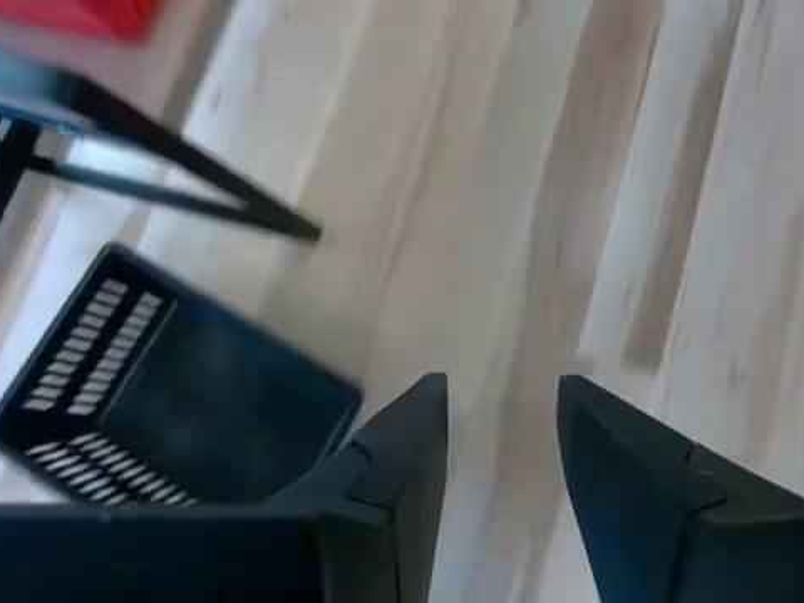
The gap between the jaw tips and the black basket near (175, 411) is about 265 mm.
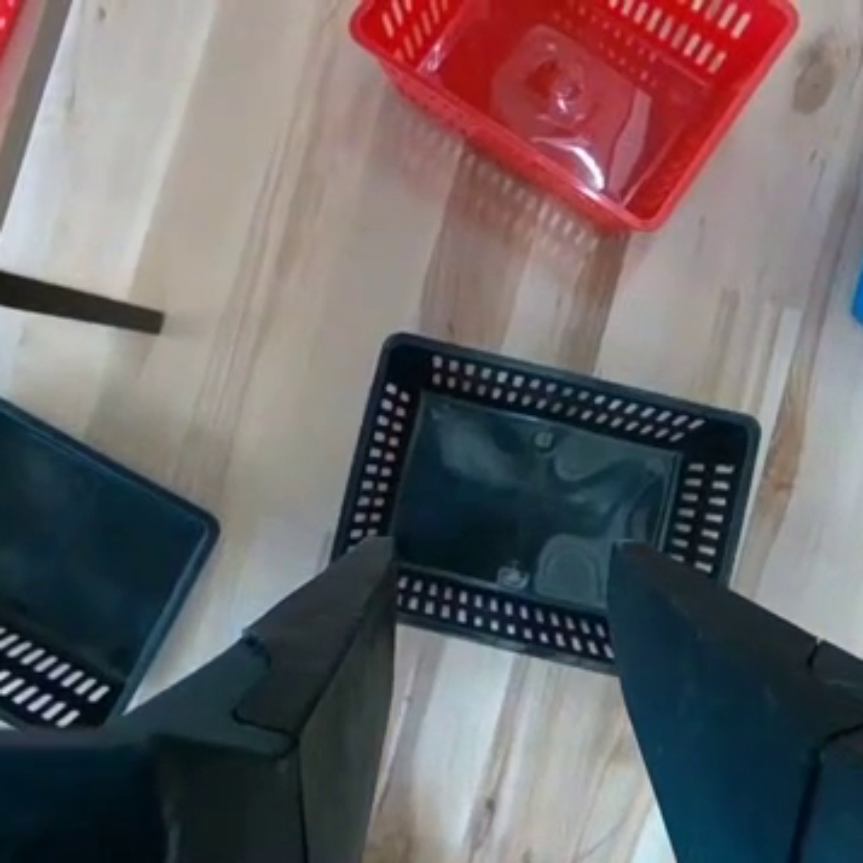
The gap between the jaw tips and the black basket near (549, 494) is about 263 mm.
